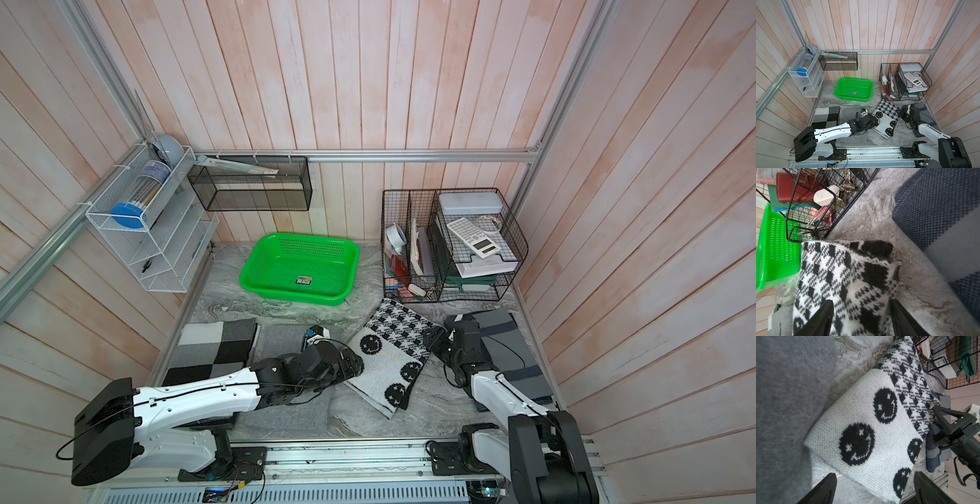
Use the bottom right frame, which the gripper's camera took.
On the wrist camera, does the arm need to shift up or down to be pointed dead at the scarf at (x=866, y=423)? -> up
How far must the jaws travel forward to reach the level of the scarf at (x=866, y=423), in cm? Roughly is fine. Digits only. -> 8
